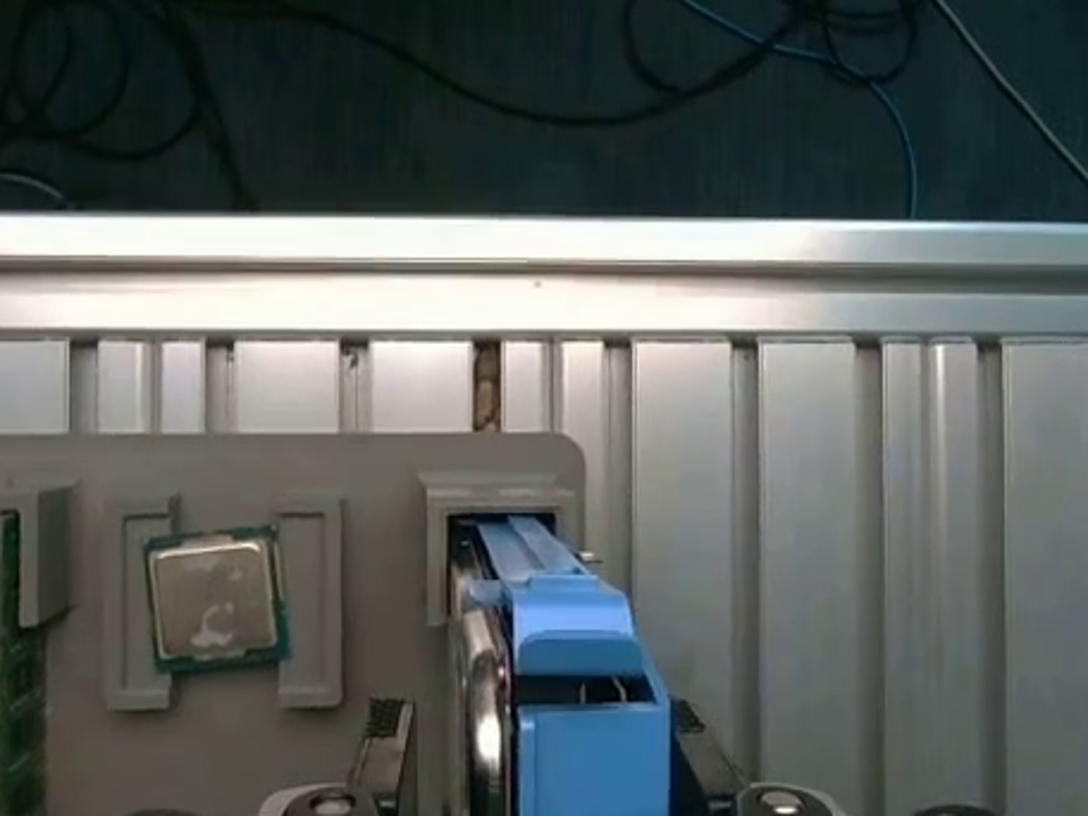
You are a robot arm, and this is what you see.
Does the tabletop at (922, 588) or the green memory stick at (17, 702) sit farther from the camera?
tabletop
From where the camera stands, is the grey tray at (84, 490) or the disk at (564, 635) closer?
disk
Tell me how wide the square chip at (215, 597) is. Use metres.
0.04
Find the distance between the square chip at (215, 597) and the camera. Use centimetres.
26
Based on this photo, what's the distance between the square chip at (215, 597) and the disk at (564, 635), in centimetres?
16
